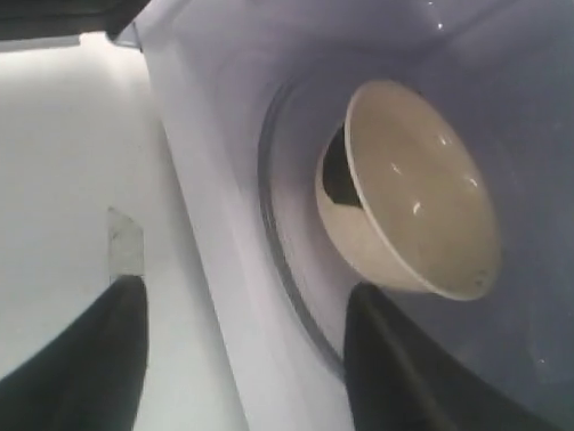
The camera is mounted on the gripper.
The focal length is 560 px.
For this image, determine the depth of point (260, 366).
A. 9.8 centimetres
B. 25.2 centimetres
C. 15.8 centimetres
D. 6.2 centimetres
B
Where along the depth axis is point (53, 112), counting from the camera?
A. 15.0 centimetres
B. 29.2 centimetres
B
Of the two, point (33, 327) and point (14, 56), which one is farther back?
A. point (33, 327)
B. point (14, 56)
B
Need depth of point (83, 283) from the camera.
A. 4.6 centimetres
B. 14.8 centimetres
C. 26.6 centimetres
D. 8.2 centimetres
C
camera to point (51, 211) distance pls
A. 26.9 centimetres
B. 5.9 centimetres
C. 57.6 centimetres
D. 12.6 centimetres
A
Determine whether point (176, 375) is located at a distance greater than 14 centimetres from the camera.
A. No
B. Yes
B
Please determine how far apart point (51, 211) and point (83, 283) are.
A. 3.9 centimetres
B. 5.6 centimetres
A
